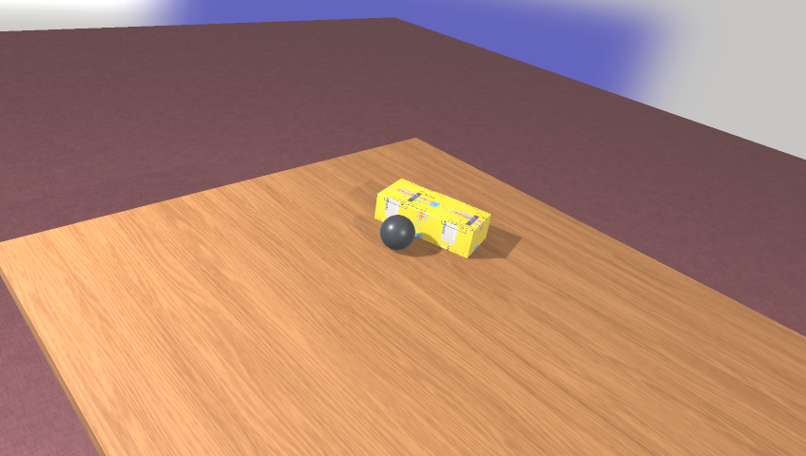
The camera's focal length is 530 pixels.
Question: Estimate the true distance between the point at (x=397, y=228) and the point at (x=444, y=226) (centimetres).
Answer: 6

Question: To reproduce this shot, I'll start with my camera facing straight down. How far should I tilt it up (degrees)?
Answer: 59

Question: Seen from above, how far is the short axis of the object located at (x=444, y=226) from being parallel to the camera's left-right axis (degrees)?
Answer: 65

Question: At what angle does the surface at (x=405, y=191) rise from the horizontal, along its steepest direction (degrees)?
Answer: 0

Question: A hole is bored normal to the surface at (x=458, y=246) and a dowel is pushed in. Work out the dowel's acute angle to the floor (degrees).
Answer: 0

